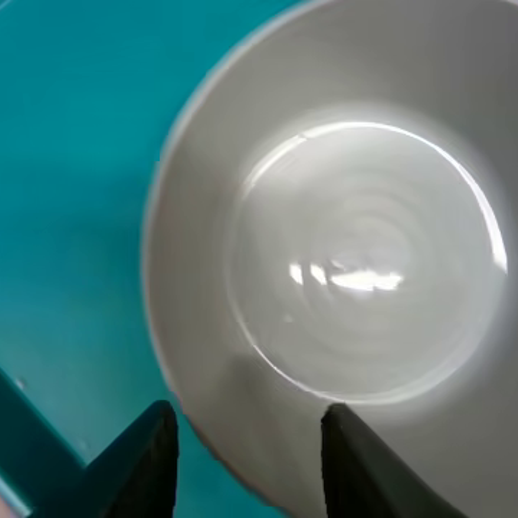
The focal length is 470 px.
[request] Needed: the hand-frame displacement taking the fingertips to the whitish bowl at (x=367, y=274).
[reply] Right: 3.3 cm, up: 1.2 cm and forward: 4.5 cm
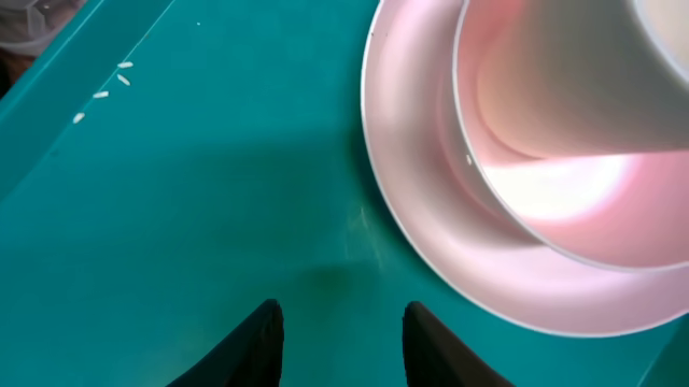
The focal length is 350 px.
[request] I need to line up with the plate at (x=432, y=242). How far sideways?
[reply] Right: 3.6 cm
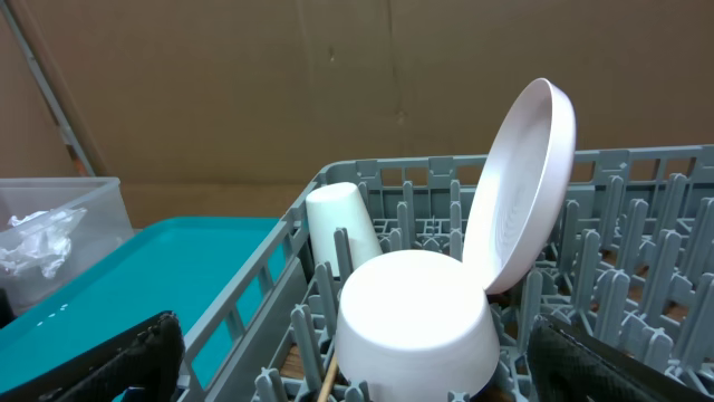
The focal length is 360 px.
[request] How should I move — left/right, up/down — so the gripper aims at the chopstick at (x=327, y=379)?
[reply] Left: 2.1 cm and down: 16.3 cm
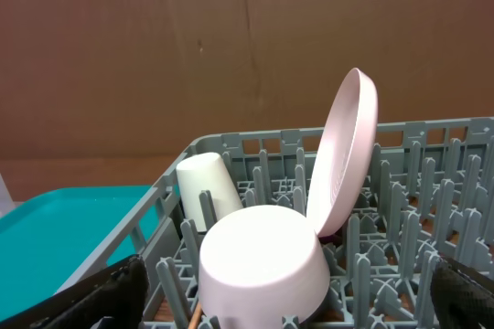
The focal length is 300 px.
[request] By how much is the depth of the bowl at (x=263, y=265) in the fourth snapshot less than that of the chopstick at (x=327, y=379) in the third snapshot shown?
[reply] 5.2 cm
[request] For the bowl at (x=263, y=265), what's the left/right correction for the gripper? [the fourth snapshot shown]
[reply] Left: 1.9 cm
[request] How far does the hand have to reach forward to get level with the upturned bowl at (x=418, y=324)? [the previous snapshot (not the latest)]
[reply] Roughly 9.3 cm
